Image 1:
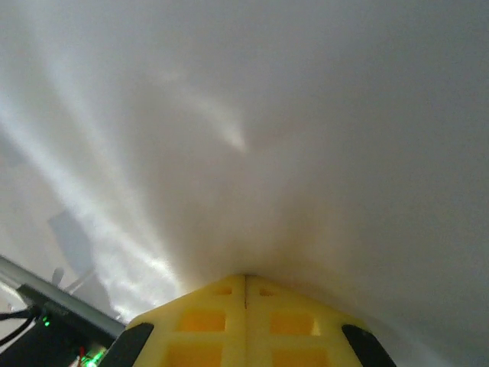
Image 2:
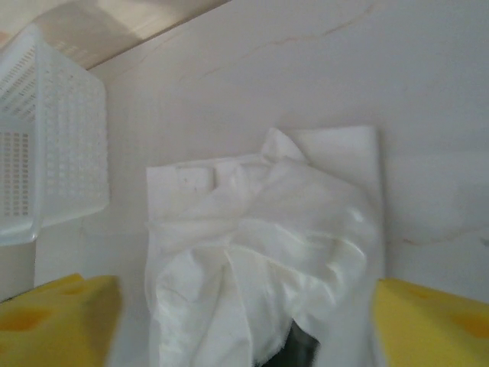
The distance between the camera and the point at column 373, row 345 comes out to 207 mm.
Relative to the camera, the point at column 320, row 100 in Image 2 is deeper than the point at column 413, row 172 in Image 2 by 42 mm.
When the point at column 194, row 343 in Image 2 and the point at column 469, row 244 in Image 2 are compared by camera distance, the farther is the point at column 194, row 343 in Image 2.
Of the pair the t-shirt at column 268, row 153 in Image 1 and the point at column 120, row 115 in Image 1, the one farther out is the point at column 120, row 115 in Image 1.
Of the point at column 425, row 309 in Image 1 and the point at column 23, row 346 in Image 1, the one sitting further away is the point at column 23, row 346 in Image 1.
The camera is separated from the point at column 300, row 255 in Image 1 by 89 mm.
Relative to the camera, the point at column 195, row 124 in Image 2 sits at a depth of 325 mm.
